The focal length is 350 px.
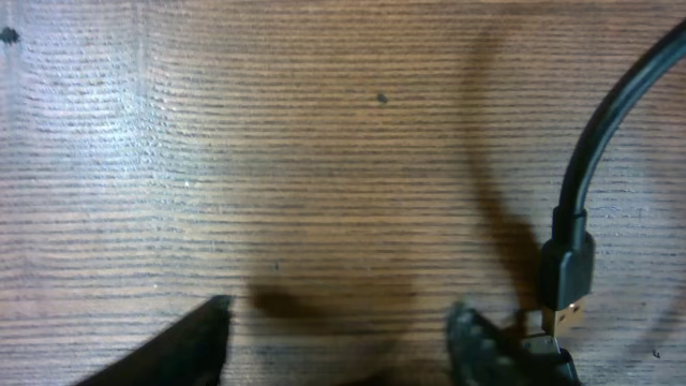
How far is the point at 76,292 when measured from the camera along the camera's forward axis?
10.6cm

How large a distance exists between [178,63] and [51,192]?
0.05 meters

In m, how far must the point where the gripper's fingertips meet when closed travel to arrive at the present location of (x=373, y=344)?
0.02

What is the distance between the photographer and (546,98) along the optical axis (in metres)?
0.11

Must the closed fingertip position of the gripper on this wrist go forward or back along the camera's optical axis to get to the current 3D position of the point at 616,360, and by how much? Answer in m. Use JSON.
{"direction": "forward", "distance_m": 0.018}

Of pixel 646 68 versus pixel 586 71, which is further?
pixel 586 71

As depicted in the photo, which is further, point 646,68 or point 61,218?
point 61,218

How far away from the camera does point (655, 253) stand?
11.1 centimetres

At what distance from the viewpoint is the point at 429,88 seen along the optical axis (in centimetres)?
10.4

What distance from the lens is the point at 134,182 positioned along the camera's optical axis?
0.10 metres

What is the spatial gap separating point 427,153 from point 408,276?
3.8cm

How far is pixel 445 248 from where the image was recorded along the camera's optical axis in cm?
10.9

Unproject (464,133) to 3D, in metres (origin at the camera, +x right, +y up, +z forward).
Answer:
(0.037, 0.018, 0.106)

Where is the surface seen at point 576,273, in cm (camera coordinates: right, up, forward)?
(6.6, -2.3, 9.7)

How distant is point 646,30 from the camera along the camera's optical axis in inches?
4.14

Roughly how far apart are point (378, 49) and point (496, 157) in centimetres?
4.8

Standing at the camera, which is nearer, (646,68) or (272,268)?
(646,68)

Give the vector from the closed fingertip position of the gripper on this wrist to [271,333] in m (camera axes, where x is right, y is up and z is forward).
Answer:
(-0.022, -0.010, 0.014)

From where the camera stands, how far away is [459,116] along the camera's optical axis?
105 mm

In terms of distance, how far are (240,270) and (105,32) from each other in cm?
8.0

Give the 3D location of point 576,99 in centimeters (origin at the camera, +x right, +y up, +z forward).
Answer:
(7.2, 2.9, 10.6)

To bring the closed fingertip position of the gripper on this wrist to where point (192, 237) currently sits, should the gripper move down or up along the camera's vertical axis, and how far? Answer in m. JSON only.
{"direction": "up", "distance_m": 0.021}

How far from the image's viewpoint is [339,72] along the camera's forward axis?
10.3 centimetres

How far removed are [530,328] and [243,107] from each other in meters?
0.11
